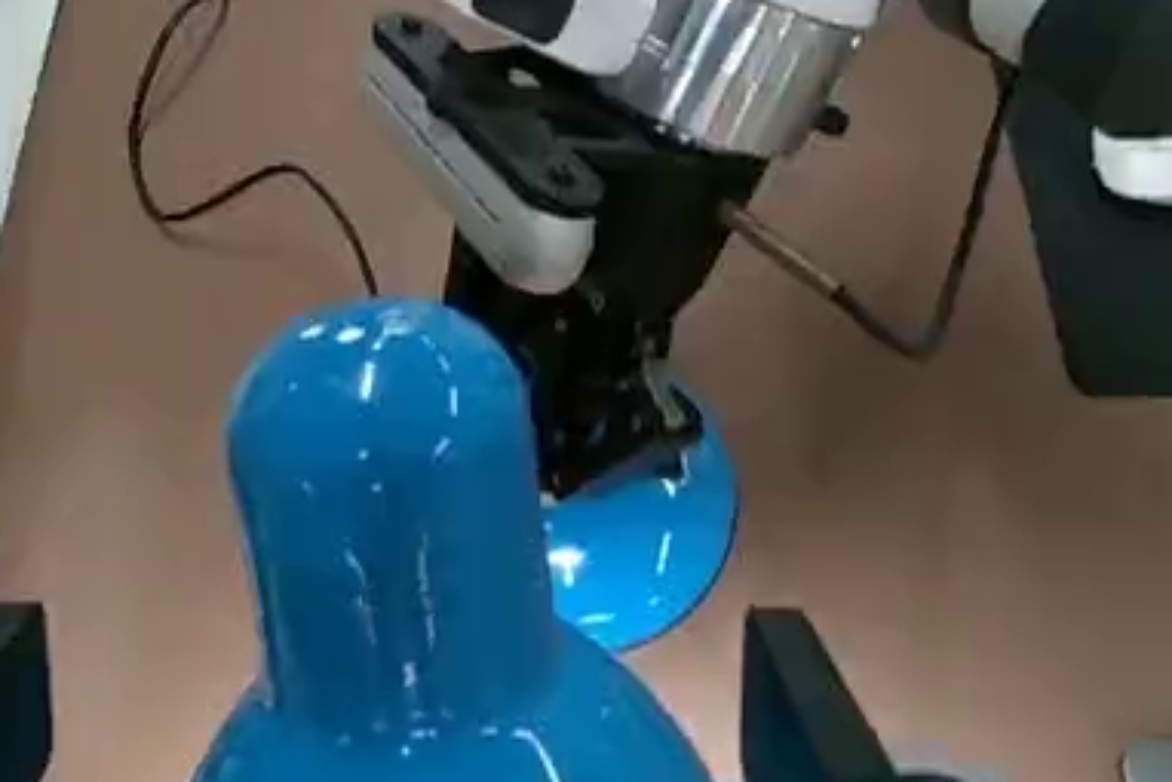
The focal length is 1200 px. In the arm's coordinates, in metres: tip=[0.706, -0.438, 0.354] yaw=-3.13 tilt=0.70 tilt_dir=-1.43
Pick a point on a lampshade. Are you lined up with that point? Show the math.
Lampshade: at (443, 777)
Spot straight below the gripper: (420, 652)
Offset right in the picture ≈ 0.002 m
Offset up in the picture ≈ -0.015 m
Picture right, in the arm's axes = (cos(yaw), sin(yaw)) = (cos(-3.13), sin(-3.13)) = (-1.000, -0.012)
Picture up, in the arm's axes = (-sin(yaw), cos(yaw)) = (0.012, -1.000)
Move = offset right × picture right + offset up × picture up = 0.002 × (-1.000, -0.012) + (-0.015) × (0.012, -1.000) = (-0.002, 0.015) m
Goal = tip + move = (0.706, -0.438) + (-0.002, 0.015) = (0.704, -0.423) m
Length of the move = √((-0.002)² + 0.015²) = 0.015 m
Lined up (within 0.02 m)? 0.015 < 0.02, so yes
